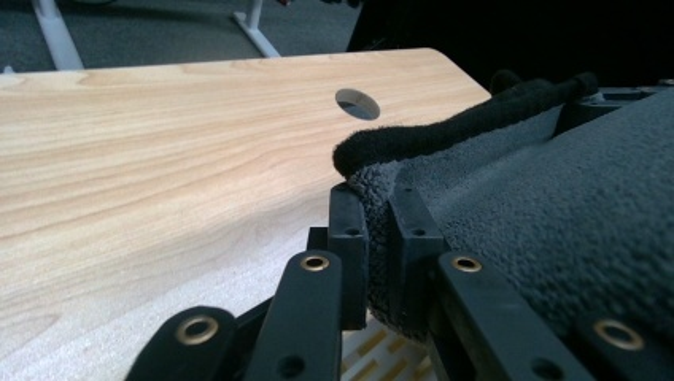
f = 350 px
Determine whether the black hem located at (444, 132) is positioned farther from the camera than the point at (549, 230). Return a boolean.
true
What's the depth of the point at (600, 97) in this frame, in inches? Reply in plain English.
The point at (600, 97) has a depth from the camera of 6.8 in.
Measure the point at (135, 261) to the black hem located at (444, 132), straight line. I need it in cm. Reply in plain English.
The 3D distance between the point at (135, 261) and the black hem located at (444, 132) comes to 16.7 cm.
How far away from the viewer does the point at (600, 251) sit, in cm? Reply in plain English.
The point at (600, 251) sits 7.3 cm from the camera.
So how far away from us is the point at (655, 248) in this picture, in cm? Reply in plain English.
The camera sees the point at (655, 248) at a depth of 6.7 cm.
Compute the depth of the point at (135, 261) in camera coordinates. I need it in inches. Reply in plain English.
The range from the camera to the point at (135, 261) is 7.1 in.
